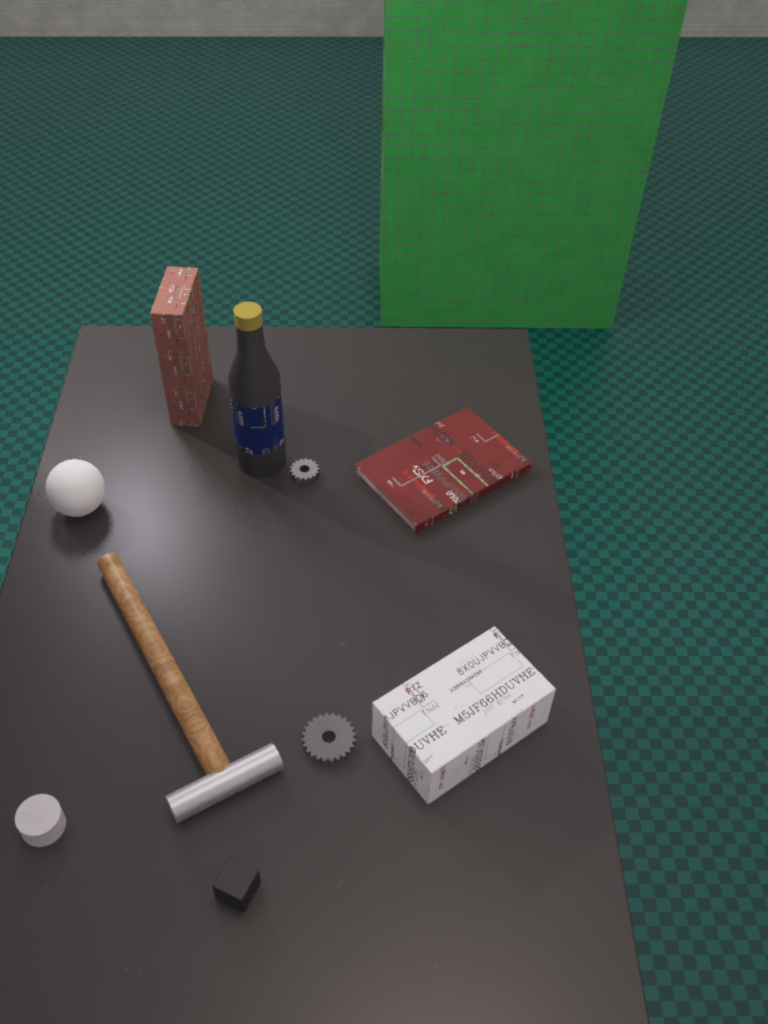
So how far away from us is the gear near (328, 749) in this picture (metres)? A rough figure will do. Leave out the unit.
1.0
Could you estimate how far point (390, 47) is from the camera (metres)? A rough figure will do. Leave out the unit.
2.0
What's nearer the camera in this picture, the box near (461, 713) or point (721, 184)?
box near (461, 713)
